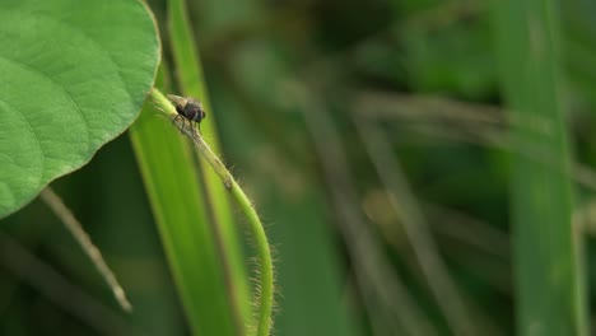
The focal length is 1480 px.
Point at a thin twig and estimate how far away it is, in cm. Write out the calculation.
Position in the image: (85, 245)
Endpoints: (45, 189), (131, 309)
Apparent size = √((131 − 45)² + (309 − 189)²) = 148 px
Actual size ≈ 2.3 cm
Depth = focal length × actual size ÷ apparent size = 1480 × 2.3 ÷ 148 = 23.0 cm
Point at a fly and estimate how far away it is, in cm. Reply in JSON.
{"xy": [187, 111], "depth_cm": 20.0}
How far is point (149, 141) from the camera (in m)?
0.237
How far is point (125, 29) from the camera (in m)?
0.201
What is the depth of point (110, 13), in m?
0.202
